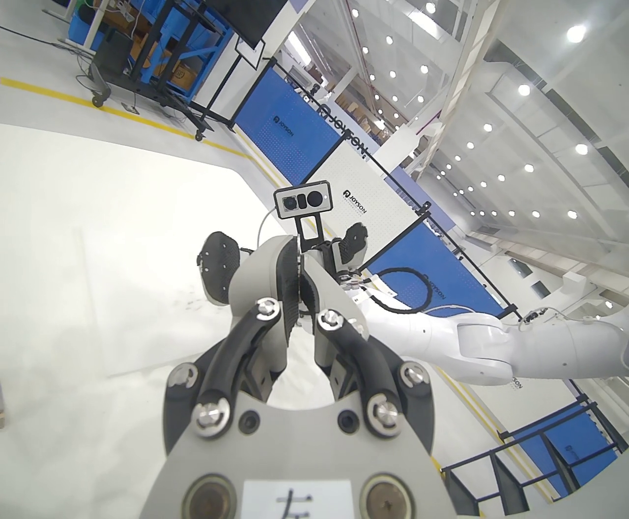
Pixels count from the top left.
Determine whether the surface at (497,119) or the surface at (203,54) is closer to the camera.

surface at (203,54)

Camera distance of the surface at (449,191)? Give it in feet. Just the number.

19.8

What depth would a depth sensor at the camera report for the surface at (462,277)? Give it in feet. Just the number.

9.4

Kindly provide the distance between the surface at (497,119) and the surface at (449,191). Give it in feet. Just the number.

6.8

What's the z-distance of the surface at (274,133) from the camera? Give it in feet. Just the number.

10.9

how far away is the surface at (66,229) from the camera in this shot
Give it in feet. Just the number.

0.9

